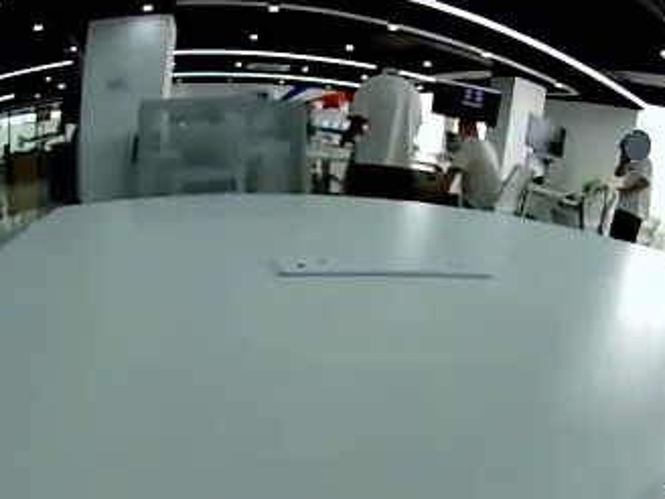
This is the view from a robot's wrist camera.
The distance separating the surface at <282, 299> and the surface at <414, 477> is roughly 24 centimetres.
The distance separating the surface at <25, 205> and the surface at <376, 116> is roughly 387 centimetres.
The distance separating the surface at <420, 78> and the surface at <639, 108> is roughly 332 centimetres.
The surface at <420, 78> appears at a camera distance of 614 centimetres.
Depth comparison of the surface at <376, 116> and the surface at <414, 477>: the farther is the surface at <376, 116>.
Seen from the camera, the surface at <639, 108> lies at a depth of 501 centimetres.
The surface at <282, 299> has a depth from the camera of 41 centimetres.
